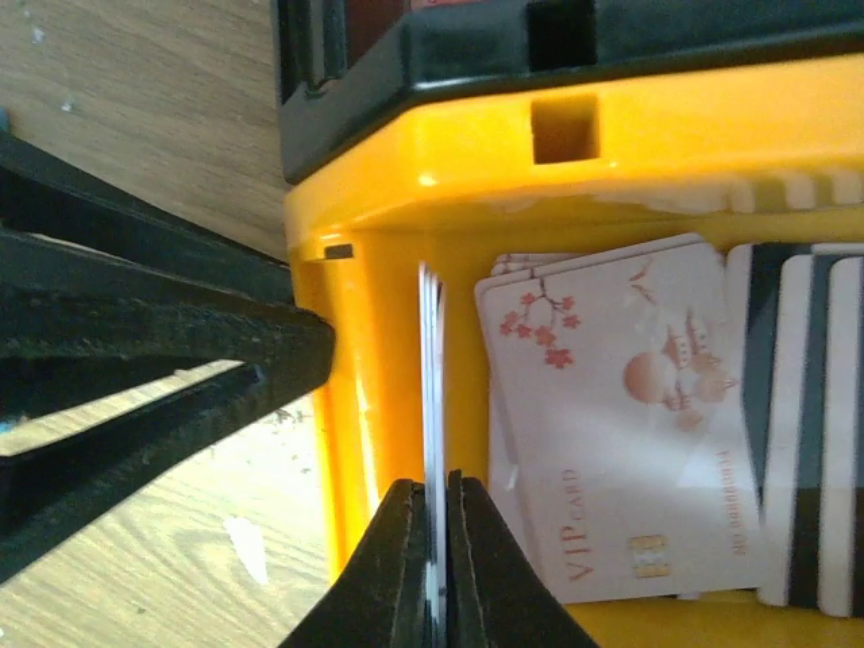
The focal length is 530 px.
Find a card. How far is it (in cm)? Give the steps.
Location: (608, 354)
Edge pixels: (598, 266), (645, 595)
Apparent size = sqrt((645 - 598)^2 + (595 - 266)^2) = 332 px
Actual size: about 8.5 cm
Depth = focal length * actual size / apparent size = 530 * 8.5 / 332 = 13.6 cm
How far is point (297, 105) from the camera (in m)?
0.10
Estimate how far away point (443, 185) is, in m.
0.06
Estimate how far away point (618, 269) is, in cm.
12.4
